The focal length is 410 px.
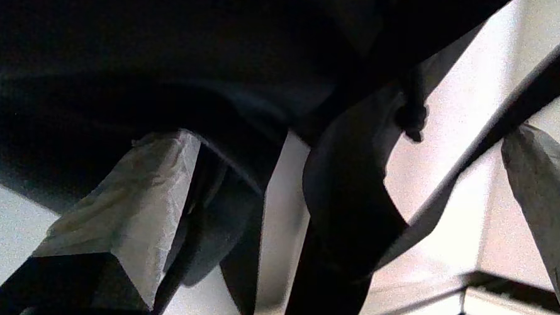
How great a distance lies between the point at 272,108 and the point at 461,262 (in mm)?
509

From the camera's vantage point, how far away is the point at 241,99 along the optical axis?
0.127m

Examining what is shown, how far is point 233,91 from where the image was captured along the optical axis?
0.406ft

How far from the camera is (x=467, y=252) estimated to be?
0.560 m

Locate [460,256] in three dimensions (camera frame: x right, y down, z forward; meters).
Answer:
(0.247, 0.135, 0.538)

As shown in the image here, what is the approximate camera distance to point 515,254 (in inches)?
22.92

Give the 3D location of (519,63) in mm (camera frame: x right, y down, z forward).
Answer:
(382, -149, 609)

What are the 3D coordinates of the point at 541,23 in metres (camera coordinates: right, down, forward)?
(0.410, -0.210, 0.592)

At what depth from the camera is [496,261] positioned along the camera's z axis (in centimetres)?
59.6

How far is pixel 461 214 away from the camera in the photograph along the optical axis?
525 millimetres

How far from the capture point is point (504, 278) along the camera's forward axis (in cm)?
58.5

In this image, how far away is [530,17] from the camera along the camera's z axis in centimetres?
60.1

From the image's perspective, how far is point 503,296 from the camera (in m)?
0.566

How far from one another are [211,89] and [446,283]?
1.607 ft
